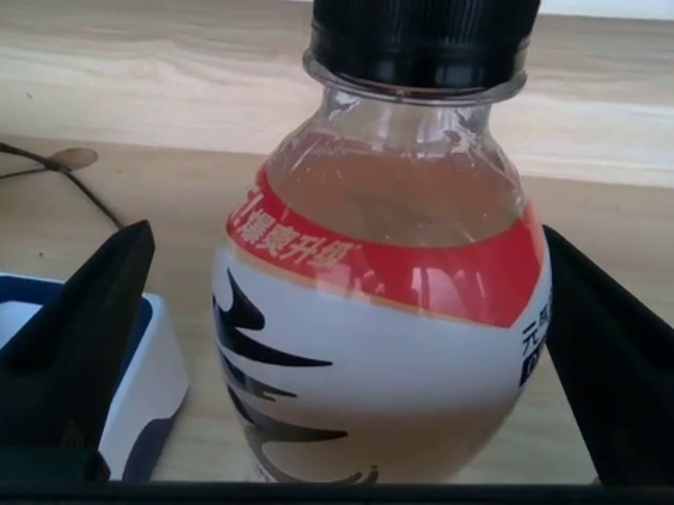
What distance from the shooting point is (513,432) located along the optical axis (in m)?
0.24

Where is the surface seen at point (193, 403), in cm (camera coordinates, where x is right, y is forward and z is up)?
(-7.7, 24.1, -8.0)

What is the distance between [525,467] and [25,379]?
231 millimetres

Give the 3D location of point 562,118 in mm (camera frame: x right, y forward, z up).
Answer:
(196, 419, 117)

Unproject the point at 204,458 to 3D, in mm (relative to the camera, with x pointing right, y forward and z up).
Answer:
(-64, 219, -99)

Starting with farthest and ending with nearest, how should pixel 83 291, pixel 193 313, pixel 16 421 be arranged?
pixel 193 313, pixel 83 291, pixel 16 421

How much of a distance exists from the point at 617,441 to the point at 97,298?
0.10m

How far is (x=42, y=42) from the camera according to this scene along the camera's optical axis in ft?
1.26

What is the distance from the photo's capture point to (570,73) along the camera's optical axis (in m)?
0.40

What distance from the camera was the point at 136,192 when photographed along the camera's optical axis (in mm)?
400

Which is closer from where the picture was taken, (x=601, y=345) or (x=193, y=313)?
(x=601, y=345)

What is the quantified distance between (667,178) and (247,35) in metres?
0.39

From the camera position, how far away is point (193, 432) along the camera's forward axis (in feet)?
0.75

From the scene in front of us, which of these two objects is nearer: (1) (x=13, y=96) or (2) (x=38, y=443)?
(2) (x=38, y=443)

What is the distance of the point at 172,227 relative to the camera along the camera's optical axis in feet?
1.18

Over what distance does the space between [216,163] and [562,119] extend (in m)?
0.32

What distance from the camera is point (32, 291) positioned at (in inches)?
7.94

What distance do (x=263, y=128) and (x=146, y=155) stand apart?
125 mm

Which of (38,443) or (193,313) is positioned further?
(193,313)

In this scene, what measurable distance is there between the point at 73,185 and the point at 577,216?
440 millimetres

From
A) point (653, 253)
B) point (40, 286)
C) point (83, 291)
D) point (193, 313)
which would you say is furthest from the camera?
point (653, 253)

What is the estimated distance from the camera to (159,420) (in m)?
0.21

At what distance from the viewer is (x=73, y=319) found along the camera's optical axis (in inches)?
3.24
